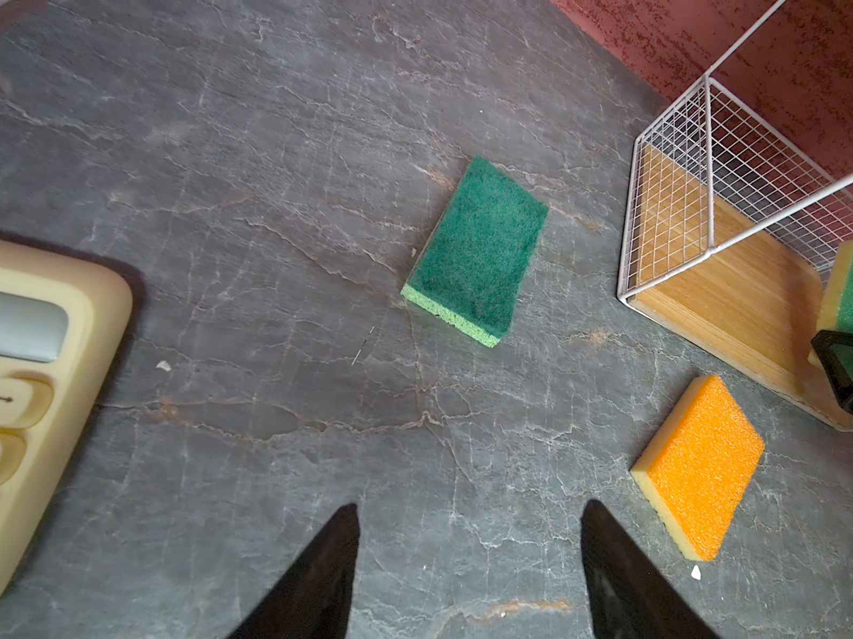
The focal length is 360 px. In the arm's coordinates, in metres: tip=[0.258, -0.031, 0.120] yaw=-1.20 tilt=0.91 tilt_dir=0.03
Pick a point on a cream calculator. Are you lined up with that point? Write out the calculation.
Cream calculator: at (45, 304)
Spot straight below the gripper: (382, 497)
Gap right in the image ≈ -0.144 m
Gap up in the image ≈ 0.072 m
Image right, in the arm's axes = (cos(yaw), sin(yaw)) = (cos(-1.20), sin(-1.20)) = (0.362, -0.932)
Image up, in the arm's axes = (-sin(yaw), cos(yaw)) = (0.932, 0.362)
Move = gap right × image right + gap up × image up = -0.144 × (0.362, -0.932) + 0.072 × (0.932, 0.362) = (0.015, 0.160) m
Target = tip + move = (0.258, -0.031) + (0.015, 0.160) = (0.273, 0.129) m
Distance to move = √(0.015² + 0.160²) = 0.161 m
Lined up (within 0.02 m)? 0.161 ≥ 0.02, so no
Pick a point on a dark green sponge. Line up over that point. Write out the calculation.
Dark green sponge: at (475, 256)
Spot straight below the gripper: (382, 497)
Gap right in the image ≈ 0.046 m
Gap up in the image ≈ 0.135 m
Image right, in the arm's axes = (cos(yaw), sin(yaw)) = (cos(-1.20), sin(-1.20)) = (0.362, -0.932)
Image up, in the arm's axes = (-sin(yaw), cos(yaw)) = (0.932, 0.362)
Move = gap right × image right + gap up × image up = 0.046 × (0.362, -0.932) + 0.135 × (0.932, 0.362) = (0.142, 0.006) m
Target = tip + move = (0.258, -0.031) + (0.142, 0.006) = (0.400, -0.025) m
Distance to move = √(0.142² + 0.006²) = 0.142 m
Lined up to begin with (within 0.02 m)? 0.142 ≥ 0.02, so no
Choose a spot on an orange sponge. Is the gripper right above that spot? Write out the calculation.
Orange sponge: at (692, 471)
Spot straight below the gripper: (382, 497)
Gap right in the image ≈ 0.213 m
Gap up in the image ≈ 0.009 m
Image right, in the arm's axes = (cos(yaw), sin(yaw)) = (cos(-1.20), sin(-1.20)) = (0.362, -0.932)
Image up, in the arm's axes = (-sin(yaw), cos(yaw)) = (0.932, 0.362)
Move = gap right × image right + gap up × image up = 0.213 × (0.362, -0.932) + 0.009 × (0.932, 0.362) = (0.085, -0.195) m
Target = tip + move = (0.258, -0.031) + (0.085, -0.195) = (0.343, -0.226) m
Distance to move = √(0.085² + (-0.195)²) = 0.213 m
Lined up (within 0.02 m)? 0.213 ≥ 0.02, so no
